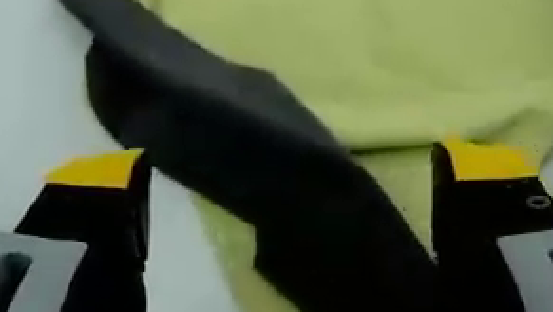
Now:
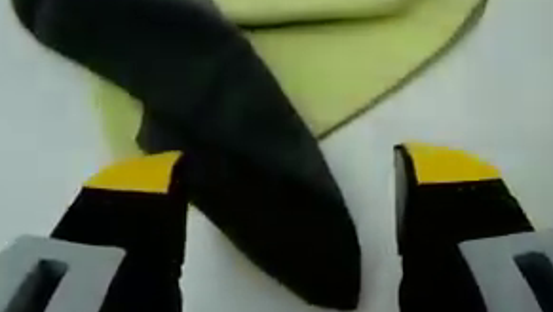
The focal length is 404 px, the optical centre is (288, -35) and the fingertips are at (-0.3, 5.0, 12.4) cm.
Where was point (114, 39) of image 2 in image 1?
[222, 165]
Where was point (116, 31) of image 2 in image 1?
[224, 158]
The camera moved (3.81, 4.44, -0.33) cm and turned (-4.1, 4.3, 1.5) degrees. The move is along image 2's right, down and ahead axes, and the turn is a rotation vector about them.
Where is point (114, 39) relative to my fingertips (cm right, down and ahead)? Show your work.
Same point in image 1: (222, 165)
Lens distortion: too large to triangulate
Depth by eye ≈ 17.1 cm
Right of the camera ≈ -7.9 cm
Down from the camera ≈ 3.4 cm
From the fingertips = (right, down, depth) - fingertips = (-7.9, 3.4, 17.1) - (-0.3, 5.0, 12.4) = (-7.6, -1.6, 4.7) cm
Is that point where the fingertips would close? no
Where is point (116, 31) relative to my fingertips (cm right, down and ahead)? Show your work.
Same point in image 1: (224, 158)
Lens distortion: too large to triangulate
Depth by eye ≈ 17.1 cm
Right of the camera ≈ -7.8 cm
Down from the camera ≈ 3.0 cm
From the fingertips = (right, down, depth) - fingertips = (-7.8, 3.0, 17.1) - (-0.3, 5.0, 12.4) = (-7.5, -2.0, 4.7) cm
Is that point where the fingertips would close? no
